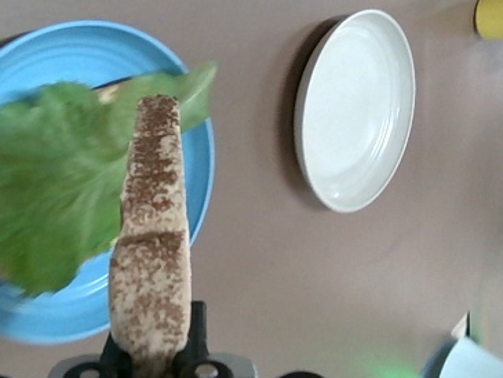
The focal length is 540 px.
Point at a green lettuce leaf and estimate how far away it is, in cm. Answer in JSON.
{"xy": [40, 173], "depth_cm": 29.7}
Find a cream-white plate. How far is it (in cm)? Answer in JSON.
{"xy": [354, 101], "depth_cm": 55.4}
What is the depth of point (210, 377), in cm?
11.5
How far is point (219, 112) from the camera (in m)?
0.434
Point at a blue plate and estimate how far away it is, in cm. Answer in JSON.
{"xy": [95, 53], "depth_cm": 33.8}
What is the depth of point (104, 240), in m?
0.330
